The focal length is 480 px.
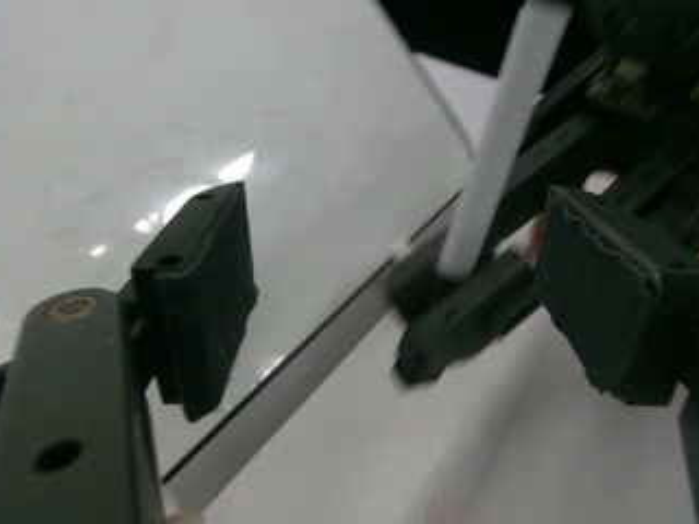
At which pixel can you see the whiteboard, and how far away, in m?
[123,121], 0.210 m

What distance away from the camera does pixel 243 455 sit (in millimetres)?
223

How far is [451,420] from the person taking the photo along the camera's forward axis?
23.6 cm

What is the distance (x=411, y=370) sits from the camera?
0.472ft

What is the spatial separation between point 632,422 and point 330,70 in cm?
25.3

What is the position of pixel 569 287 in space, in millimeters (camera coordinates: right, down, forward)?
(46, 5, 98)

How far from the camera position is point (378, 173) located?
27.9 cm

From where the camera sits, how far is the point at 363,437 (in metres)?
0.230

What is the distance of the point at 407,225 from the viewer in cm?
28.1

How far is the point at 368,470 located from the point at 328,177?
0.149 metres

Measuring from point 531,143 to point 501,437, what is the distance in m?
0.143

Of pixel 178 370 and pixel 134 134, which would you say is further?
pixel 134 134

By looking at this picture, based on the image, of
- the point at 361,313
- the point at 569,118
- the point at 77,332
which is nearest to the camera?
the point at 77,332

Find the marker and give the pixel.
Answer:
[499, 136]

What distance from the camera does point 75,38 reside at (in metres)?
0.208

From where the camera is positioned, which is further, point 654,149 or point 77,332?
point 654,149

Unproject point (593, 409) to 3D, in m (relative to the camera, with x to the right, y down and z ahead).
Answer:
(0.127, 0.077, 0.241)

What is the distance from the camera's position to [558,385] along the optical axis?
25.0 centimetres

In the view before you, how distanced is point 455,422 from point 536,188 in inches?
5.06
